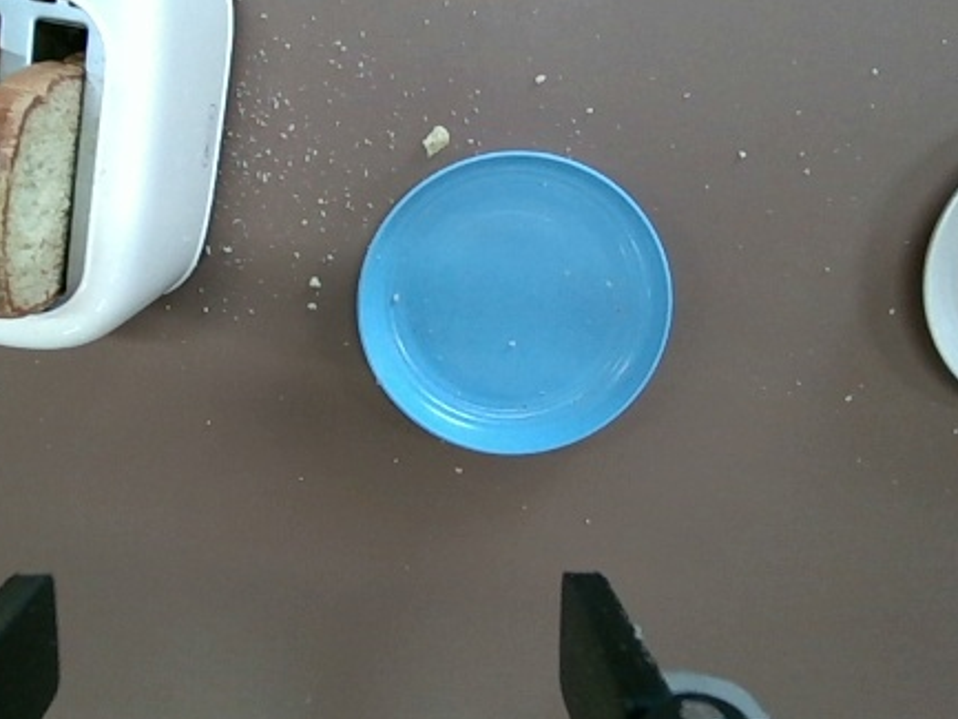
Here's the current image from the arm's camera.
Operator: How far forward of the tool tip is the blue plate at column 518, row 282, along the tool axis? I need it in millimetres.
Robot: 397 millimetres
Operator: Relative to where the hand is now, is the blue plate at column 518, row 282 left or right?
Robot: Right
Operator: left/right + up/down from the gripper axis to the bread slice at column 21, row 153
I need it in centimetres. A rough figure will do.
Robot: 13 centimetres to the left, 9 centimetres up
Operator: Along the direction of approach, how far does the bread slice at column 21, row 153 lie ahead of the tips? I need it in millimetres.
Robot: 181 millimetres
